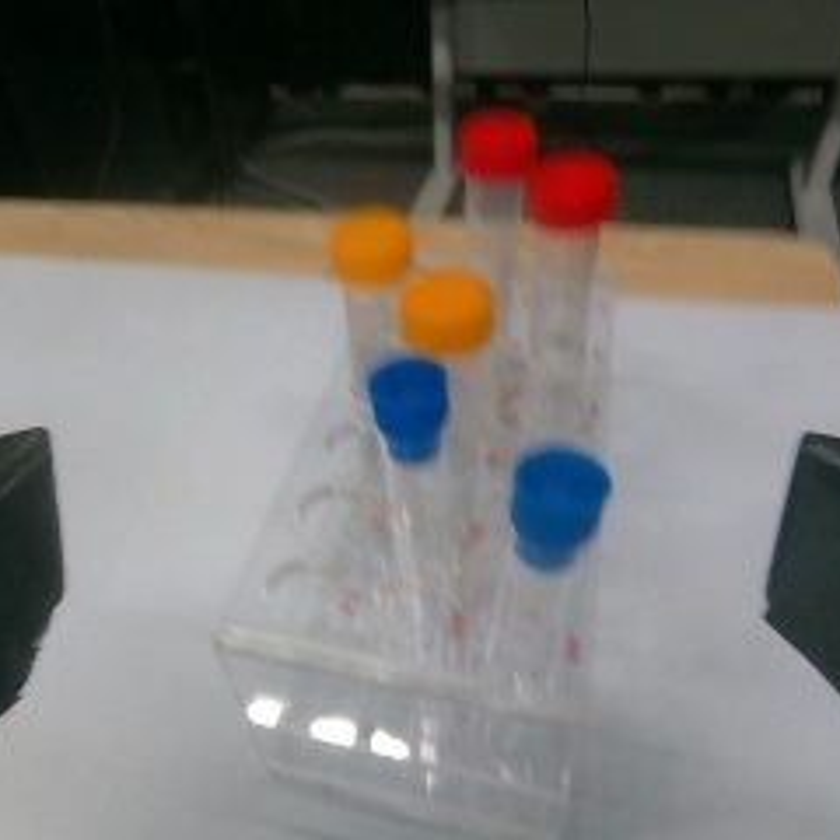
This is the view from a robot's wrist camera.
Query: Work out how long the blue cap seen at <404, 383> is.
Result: 21 mm
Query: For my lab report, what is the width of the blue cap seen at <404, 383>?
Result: 14 mm
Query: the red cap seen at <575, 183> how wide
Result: 20 mm
